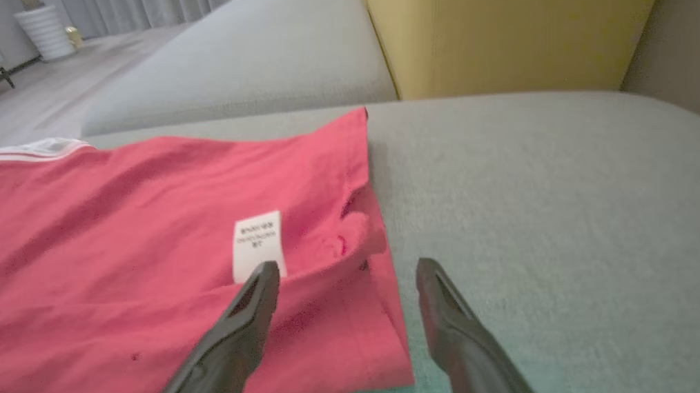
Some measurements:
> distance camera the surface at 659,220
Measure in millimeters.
I'd estimate 205 millimeters.
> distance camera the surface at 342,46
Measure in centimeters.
I'd estimate 68.5 centimeters.
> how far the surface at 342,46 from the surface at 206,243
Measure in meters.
Somewhere around 0.578 meters.
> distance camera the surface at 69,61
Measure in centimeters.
I'd say 273.3 centimeters.
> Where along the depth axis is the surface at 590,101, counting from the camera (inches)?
Estimated at 14.6 inches.
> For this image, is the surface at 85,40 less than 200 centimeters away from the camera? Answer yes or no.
No.
